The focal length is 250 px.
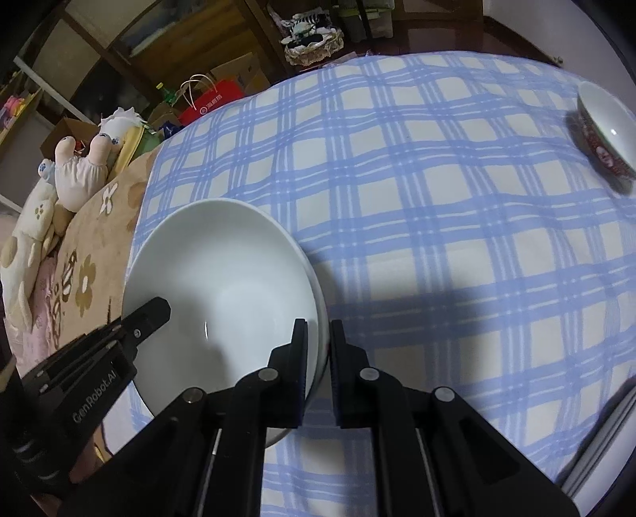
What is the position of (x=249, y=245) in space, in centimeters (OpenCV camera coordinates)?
(-4.1, -1.1, 14.4)

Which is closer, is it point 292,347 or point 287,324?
point 292,347

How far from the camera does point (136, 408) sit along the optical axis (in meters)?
0.182

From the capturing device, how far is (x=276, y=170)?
0.202m

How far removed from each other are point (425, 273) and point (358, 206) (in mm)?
65

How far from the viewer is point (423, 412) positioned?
62 millimetres

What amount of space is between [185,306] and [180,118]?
0.832 metres

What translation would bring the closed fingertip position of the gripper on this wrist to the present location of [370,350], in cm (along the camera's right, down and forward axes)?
(3.0, 1.4, 0.6)

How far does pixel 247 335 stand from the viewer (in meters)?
0.156

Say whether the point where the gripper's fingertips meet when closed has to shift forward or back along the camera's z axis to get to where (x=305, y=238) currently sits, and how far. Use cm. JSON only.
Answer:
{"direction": "forward", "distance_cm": 4.3}

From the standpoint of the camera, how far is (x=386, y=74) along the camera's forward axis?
193 mm

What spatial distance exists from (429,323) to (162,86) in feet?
3.818

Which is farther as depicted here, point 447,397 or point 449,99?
point 449,99

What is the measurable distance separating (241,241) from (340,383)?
10.2cm

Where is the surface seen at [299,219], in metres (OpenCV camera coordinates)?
(-0.013, -0.033, 0.179)

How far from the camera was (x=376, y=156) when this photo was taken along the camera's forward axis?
0.173 meters

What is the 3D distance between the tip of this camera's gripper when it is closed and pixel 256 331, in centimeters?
4.9

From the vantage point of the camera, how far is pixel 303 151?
0.197m

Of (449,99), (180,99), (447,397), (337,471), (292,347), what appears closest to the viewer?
(447,397)

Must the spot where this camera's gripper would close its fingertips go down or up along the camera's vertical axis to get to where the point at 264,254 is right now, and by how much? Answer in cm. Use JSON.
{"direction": "up", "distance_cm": 4.2}

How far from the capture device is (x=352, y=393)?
0.071 meters

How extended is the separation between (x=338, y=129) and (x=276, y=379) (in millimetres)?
199

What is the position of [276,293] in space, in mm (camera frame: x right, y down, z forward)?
(-26, 19, 151)

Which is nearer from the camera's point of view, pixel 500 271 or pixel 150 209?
pixel 500 271

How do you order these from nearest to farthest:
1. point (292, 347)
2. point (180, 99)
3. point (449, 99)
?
point (292, 347) → point (449, 99) → point (180, 99)

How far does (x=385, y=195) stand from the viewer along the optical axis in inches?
6.34

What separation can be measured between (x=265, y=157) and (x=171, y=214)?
0.116 metres
